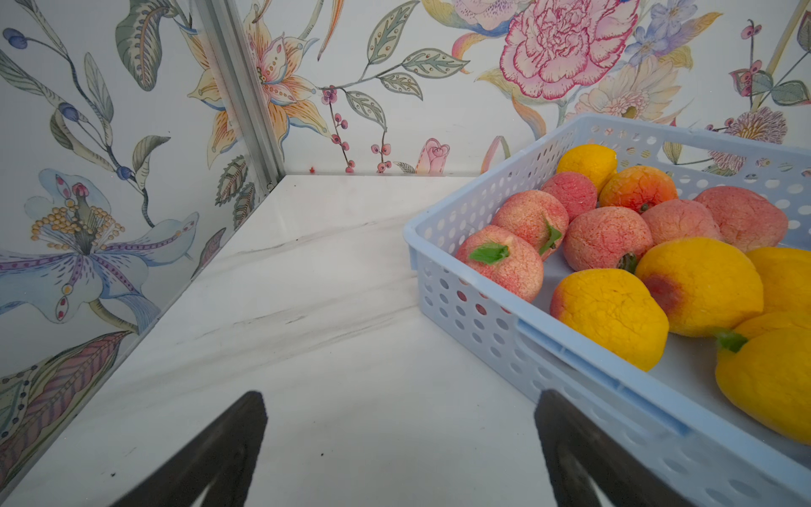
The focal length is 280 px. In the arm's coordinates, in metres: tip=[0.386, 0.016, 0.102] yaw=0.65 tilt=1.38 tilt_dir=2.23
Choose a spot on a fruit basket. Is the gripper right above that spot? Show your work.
Fruit basket: pixel (663, 410)
Spot straight below the gripper: (410, 496)
Offset right in the image ≈ 0.101 m
Offset up in the image ≈ 0.005 m
Image right, in the arm's axes = (cos(yaw), sin(yaw)) = (cos(0.65), sin(0.65)) = (0.796, 0.605)
Image up, in the arm's axes = (-sin(yaw), cos(yaw)) = (-0.605, 0.796)
Move = offset right × image right + offset up × image up = 0.101 × (0.796, 0.605) + 0.005 × (-0.605, 0.796) = (0.077, 0.065) m
New position = tip + move = (0.386, 0.016) + (0.077, 0.065) = (0.463, 0.081) m
Distance to move = √(0.077² + 0.065²) = 0.101 m
Lined up (within 0.02 m)? 0.101 ≥ 0.02, so no
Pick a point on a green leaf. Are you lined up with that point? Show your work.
Green leaf: pixel (491, 252)
Spot straight below the gripper: (410, 496)
Offset right in the image ≈ 0.063 m
Offset up in the image ≈ 0.112 m
Image right, in the arm's axes = (cos(yaw), sin(yaw)) = (cos(0.65), sin(0.65)) = (0.796, 0.605)
Image up, in the arm's axes = (-sin(yaw), cos(yaw)) = (-0.605, 0.796)
Move = offset right × image right + offset up × image up = 0.063 × (0.796, 0.605) + 0.112 × (-0.605, 0.796) = (-0.018, 0.127) m
New position = tip + move = (0.386, 0.016) + (-0.018, 0.127) = (0.368, 0.143) m
Distance to move = √((-0.018)² + 0.127²) = 0.128 m
Lined up (within 0.02 m)? 0.128 ≥ 0.02, so no
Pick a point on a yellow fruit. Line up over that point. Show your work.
Yellow fruit: pixel (604, 303)
Spot straight below the gripper: (410, 496)
Offset right in the image ≈ 0.120 m
Offset up in the image ≈ 0.071 m
Image right, in the arm's axes = (cos(yaw), sin(yaw)) = (cos(0.65), sin(0.65)) = (0.796, 0.605)
Image up, in the arm's axes = (-sin(yaw), cos(yaw)) = (-0.605, 0.796)
Move = offset right × image right + offset up × image up = 0.120 × (0.796, 0.605) + 0.071 × (-0.605, 0.796) = (0.053, 0.129) m
New position = tip + move = (0.386, 0.016) + (0.053, 0.129) = (0.439, 0.145) m
Distance to move = √(0.053² + 0.129²) = 0.139 m
Already lined up (within 0.02 m)? 0.139 ≥ 0.02, so no
